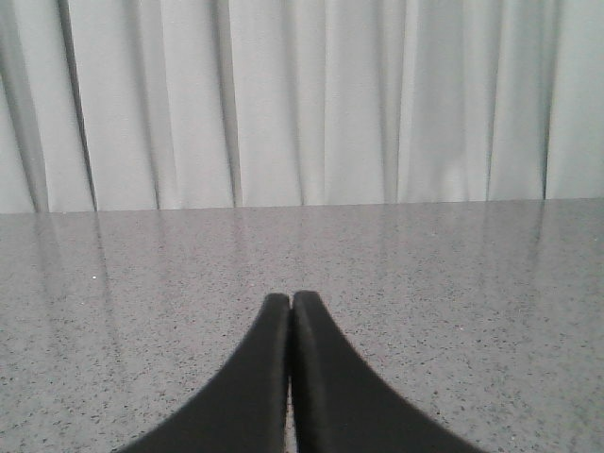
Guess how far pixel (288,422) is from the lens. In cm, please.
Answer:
28.3 cm.
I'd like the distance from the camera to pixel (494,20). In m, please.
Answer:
0.703 m.
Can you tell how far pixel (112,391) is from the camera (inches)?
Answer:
13.2 in.
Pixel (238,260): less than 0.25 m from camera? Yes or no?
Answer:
No.
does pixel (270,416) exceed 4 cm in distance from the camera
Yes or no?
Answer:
Yes.
